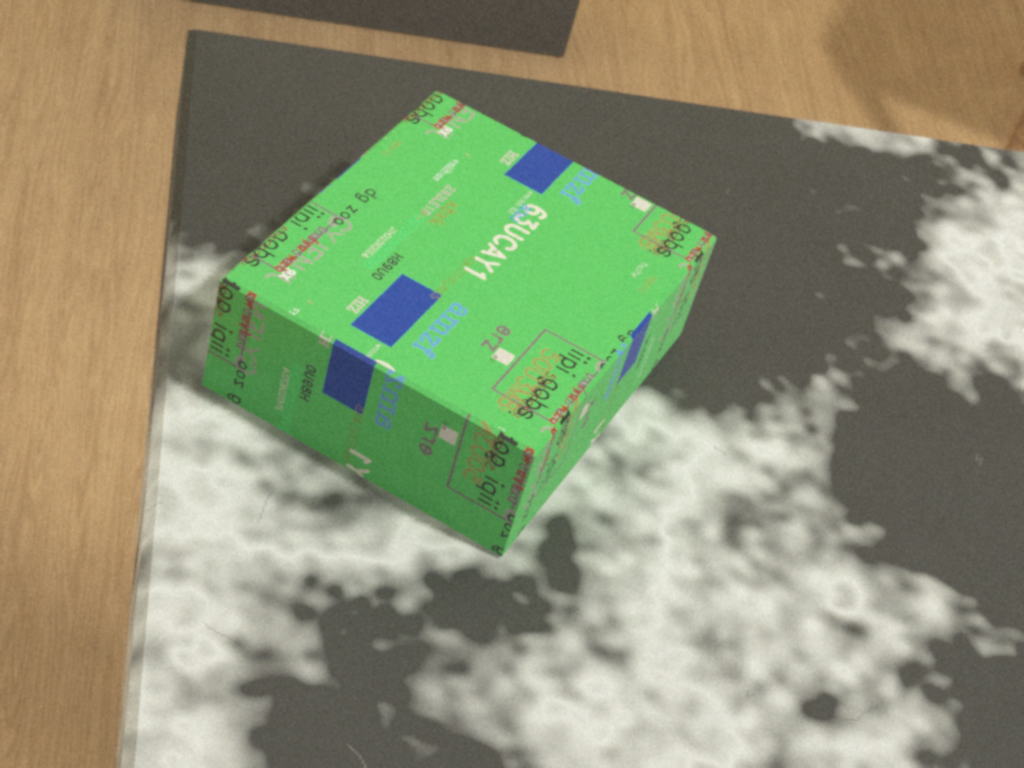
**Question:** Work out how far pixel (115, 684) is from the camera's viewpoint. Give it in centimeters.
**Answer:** 147.9 cm

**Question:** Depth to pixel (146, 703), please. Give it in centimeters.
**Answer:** 35.5 cm

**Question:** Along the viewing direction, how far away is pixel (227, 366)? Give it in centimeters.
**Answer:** 40.4 cm

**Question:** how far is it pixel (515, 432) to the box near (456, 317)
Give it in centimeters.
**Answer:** 3.0 cm

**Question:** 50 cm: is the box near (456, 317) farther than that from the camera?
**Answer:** no

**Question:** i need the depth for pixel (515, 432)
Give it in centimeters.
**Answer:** 37.9 cm

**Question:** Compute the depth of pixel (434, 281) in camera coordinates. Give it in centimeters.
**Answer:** 40.3 cm

